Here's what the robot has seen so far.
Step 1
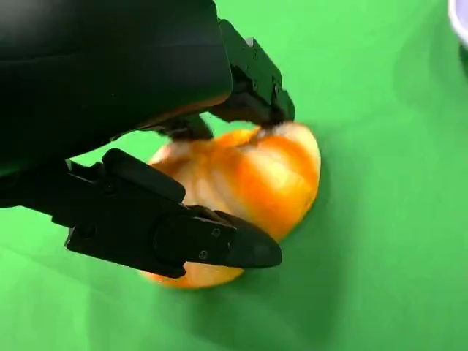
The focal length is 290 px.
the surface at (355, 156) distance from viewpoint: 7 in
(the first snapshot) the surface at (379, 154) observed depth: 6 in
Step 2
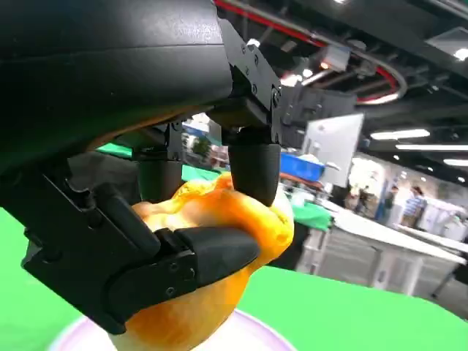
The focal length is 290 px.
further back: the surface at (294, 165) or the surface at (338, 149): The surface at (338, 149)
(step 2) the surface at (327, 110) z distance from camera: 97 in
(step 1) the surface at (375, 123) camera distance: 7 in
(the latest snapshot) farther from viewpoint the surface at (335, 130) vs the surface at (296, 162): The surface at (335, 130)
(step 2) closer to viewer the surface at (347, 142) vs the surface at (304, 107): The surface at (347, 142)
